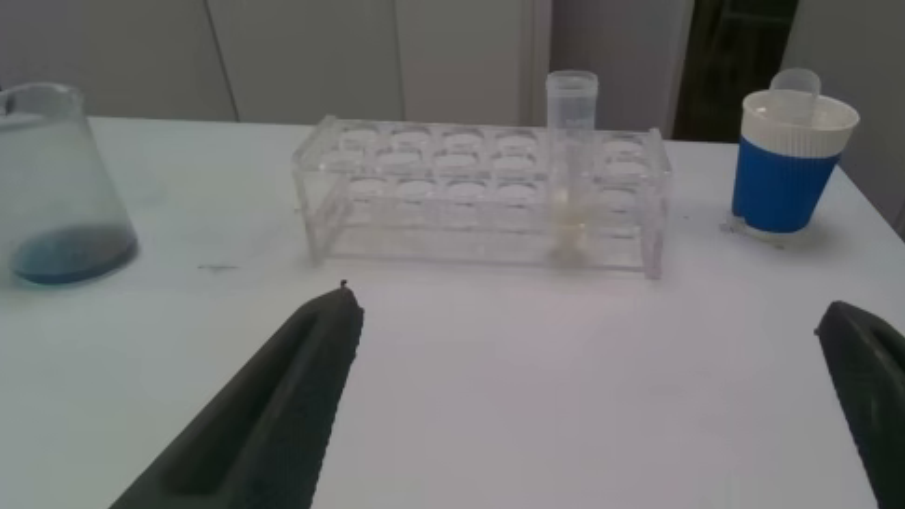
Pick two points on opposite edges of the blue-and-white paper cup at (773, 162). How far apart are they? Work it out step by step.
True span ≈ 6.6 cm
Edge pixels: (737, 158), (833, 169)
Apparent span = √((833 − 737)² + (169 − 158)²) = 97 px
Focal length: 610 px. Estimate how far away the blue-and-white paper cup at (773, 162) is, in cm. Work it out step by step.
Distance = focal length × true span / apparent span = 610 × 6.6 / 97 = 41.5 cm
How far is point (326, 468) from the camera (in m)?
0.285
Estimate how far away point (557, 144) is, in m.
0.377
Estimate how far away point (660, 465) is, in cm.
29.2
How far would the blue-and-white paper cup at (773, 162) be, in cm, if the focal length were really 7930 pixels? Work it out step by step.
Distance = focal length × true span / apparent span = 7930 × 6.6 / 97 = 539.6 cm
